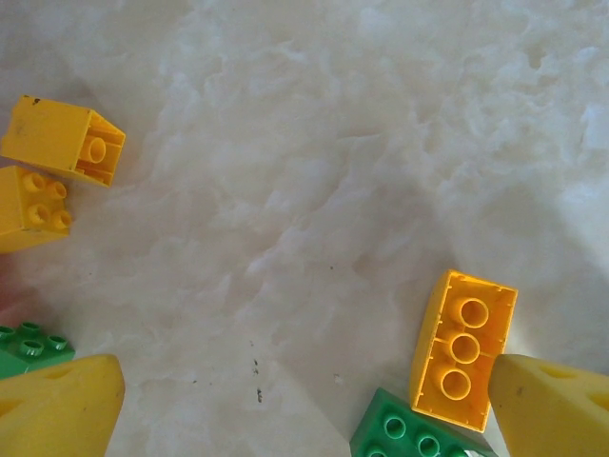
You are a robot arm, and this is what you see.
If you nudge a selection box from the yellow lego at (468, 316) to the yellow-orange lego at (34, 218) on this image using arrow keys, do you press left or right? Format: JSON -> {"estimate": "left"}
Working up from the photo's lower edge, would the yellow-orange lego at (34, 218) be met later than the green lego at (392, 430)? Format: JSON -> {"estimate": "yes"}
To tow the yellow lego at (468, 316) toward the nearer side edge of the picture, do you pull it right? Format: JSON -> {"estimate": "yes"}
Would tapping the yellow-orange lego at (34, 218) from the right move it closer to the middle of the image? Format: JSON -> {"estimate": "no"}
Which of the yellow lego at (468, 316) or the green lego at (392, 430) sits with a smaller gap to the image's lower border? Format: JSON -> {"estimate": "the green lego"}
